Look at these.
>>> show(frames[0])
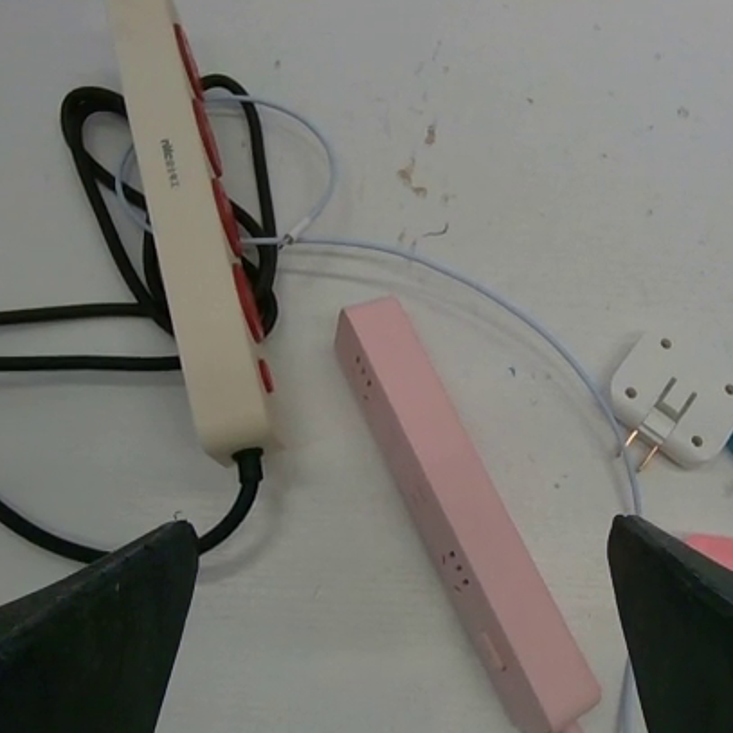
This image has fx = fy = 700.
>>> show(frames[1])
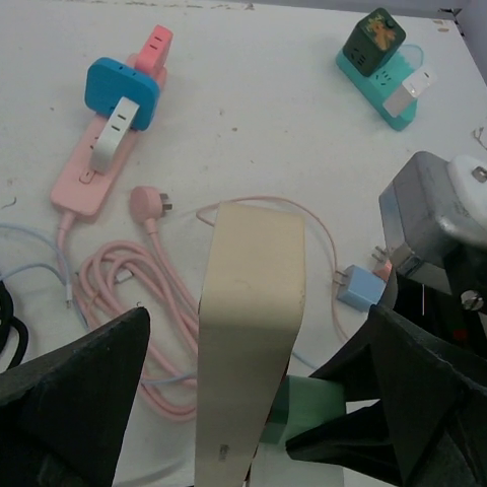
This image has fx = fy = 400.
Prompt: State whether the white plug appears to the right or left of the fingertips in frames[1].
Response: Left.

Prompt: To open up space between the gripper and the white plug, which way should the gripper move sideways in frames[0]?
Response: Left.

